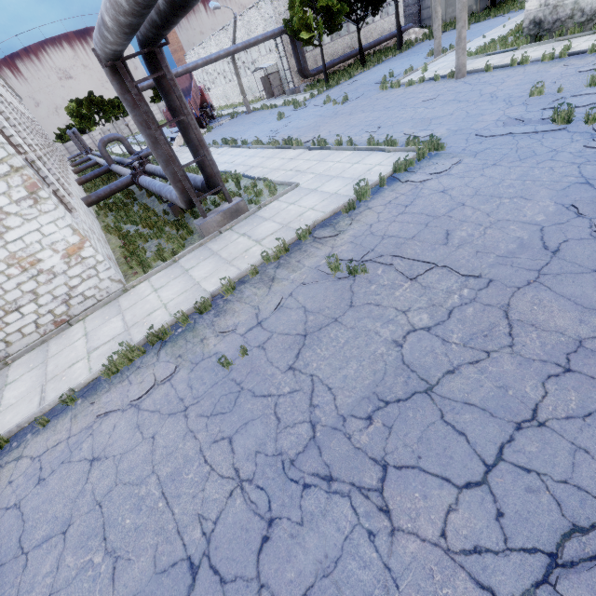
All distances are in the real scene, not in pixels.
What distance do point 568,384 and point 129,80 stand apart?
10403 millimetres

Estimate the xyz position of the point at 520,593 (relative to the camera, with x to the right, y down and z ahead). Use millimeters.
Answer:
(1793, 2387, 2406)

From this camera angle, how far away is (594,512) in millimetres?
2605

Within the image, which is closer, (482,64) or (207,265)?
(207,265)

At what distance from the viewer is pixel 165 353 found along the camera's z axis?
6.14 m

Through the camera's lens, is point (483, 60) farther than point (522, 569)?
Yes

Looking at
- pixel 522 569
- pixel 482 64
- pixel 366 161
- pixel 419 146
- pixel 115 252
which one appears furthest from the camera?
pixel 482 64

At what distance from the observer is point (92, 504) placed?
417cm

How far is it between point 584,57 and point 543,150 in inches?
331

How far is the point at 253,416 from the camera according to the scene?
173 inches

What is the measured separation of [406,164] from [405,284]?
5.07 m

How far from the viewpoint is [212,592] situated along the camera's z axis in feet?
9.94

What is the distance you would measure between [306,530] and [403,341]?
8.93ft

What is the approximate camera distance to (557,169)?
653 cm

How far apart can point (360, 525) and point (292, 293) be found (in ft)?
13.4

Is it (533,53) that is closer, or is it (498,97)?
(498,97)

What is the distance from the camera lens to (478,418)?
343cm

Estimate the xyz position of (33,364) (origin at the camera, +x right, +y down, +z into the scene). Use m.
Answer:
(-6.62, 1.67, 7.47)

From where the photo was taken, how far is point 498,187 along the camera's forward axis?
6.74m

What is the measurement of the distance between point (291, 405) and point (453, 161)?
8.00 m

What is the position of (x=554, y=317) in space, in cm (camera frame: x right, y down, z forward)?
(348, 26, 405)

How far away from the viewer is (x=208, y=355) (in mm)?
5684

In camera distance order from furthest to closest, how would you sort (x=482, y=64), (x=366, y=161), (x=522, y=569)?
(x=482, y=64)
(x=366, y=161)
(x=522, y=569)
